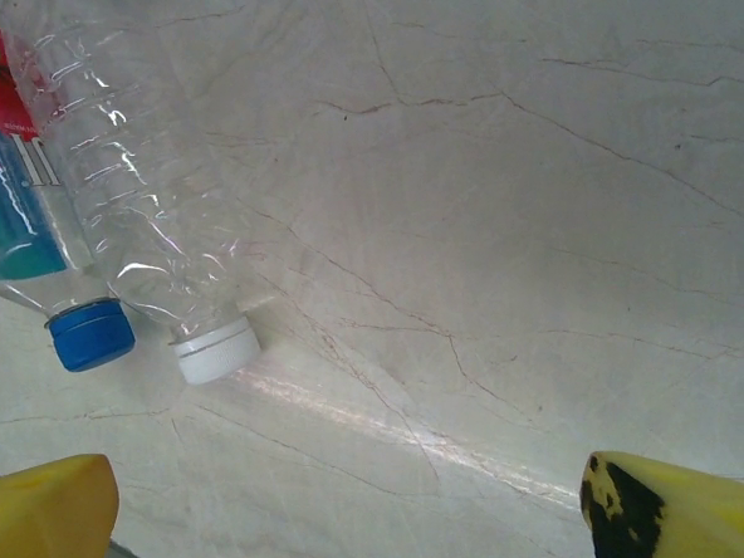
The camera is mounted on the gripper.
Should a rope on the white cap at (x=218, y=352) be pulled rightwards to centre it in the frame?
yes
If this photo were mirrored by mistake, on which side of the white cap at (x=218, y=352) would the blue cap at (x=89, y=336) appear, right or left?
right
